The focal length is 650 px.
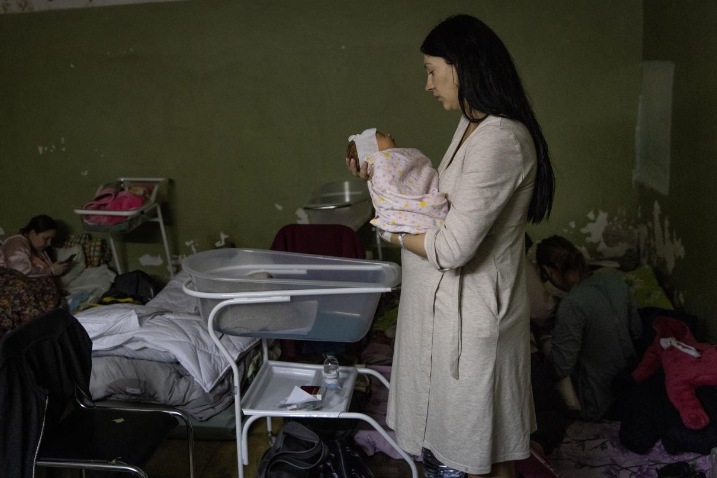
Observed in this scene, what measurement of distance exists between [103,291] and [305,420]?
2.24 m

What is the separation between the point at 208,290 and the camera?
2.15 meters

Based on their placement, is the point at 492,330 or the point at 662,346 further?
the point at 662,346

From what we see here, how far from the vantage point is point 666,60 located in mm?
3546

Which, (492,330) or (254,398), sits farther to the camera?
(254,398)

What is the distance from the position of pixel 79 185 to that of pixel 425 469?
11.2ft

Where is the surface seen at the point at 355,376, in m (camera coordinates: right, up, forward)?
(-0.01, -0.52, 2.43)

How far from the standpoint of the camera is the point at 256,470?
8.61ft

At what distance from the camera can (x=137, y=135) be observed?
15.0 ft

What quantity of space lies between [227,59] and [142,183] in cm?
105

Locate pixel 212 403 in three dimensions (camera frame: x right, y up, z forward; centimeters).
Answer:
(-65, -73, 287)

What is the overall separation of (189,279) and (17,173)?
321 centimetres

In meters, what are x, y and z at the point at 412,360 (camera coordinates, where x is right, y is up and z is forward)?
(0.14, -0.32, 1.70)

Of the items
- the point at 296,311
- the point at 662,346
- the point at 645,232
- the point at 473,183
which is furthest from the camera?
the point at 645,232

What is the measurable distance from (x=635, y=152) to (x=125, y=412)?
338 centimetres

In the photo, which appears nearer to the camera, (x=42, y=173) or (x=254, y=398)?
(x=254, y=398)

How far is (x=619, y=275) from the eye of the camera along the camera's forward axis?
3.19 m

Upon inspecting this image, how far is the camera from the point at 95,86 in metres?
4.57

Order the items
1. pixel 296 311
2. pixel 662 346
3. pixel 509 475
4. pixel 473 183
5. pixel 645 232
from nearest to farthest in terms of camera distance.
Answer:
pixel 473 183
pixel 509 475
pixel 296 311
pixel 662 346
pixel 645 232

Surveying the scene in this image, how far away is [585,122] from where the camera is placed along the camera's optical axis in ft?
13.6

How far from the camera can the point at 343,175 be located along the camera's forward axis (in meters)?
4.43

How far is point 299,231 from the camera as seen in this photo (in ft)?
10.7

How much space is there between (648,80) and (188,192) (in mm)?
3082
